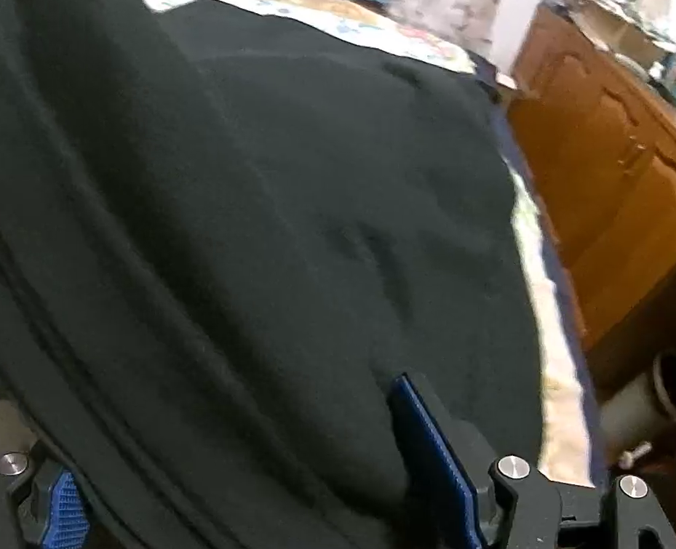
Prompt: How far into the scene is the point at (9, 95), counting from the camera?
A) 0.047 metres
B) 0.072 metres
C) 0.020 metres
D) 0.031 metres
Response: B)

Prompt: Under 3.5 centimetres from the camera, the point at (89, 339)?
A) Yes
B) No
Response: B)

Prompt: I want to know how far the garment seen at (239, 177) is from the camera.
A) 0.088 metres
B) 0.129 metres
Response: A)

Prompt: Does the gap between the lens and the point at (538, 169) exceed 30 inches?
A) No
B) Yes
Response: B)

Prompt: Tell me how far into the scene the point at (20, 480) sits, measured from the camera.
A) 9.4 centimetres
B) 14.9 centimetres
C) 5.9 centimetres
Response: C)

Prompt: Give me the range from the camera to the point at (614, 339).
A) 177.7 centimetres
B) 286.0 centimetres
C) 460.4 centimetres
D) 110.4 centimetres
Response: D)

